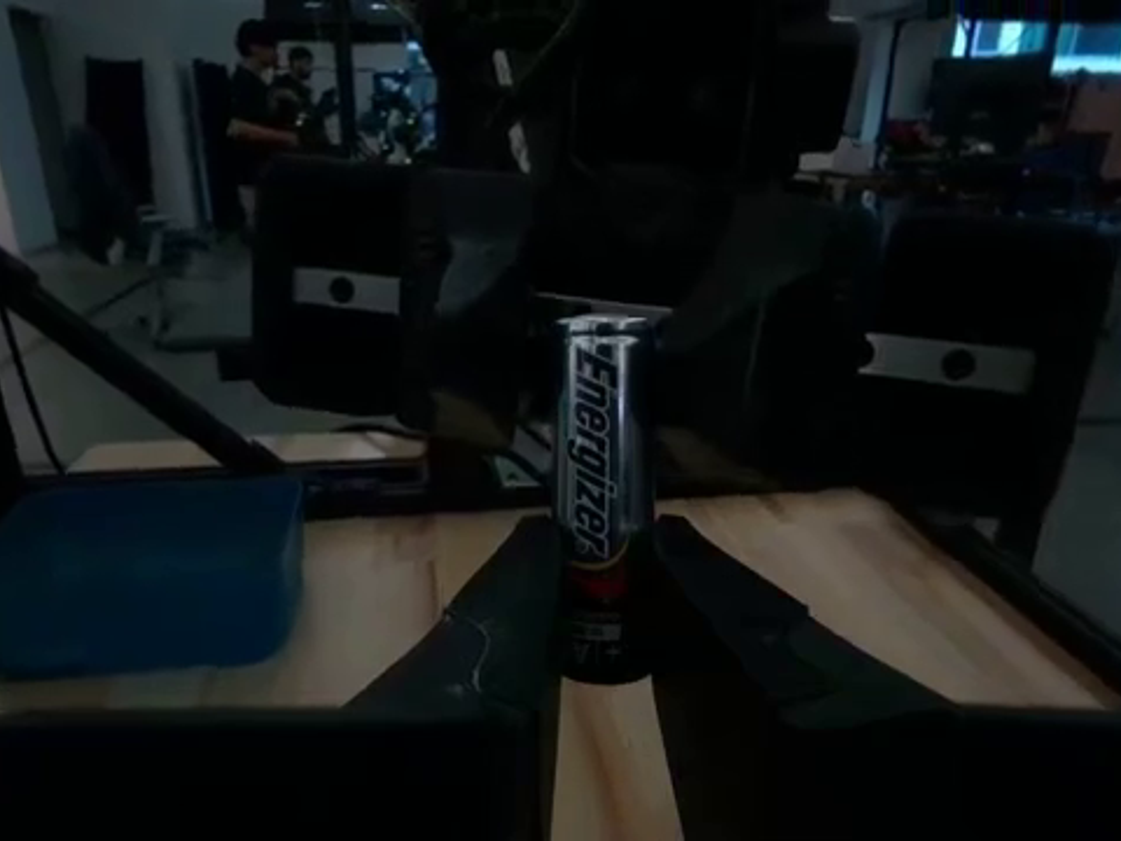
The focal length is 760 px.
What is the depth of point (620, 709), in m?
0.421
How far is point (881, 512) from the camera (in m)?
0.637
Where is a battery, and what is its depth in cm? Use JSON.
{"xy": [601, 428], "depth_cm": 10.2}
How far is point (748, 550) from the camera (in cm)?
58.0
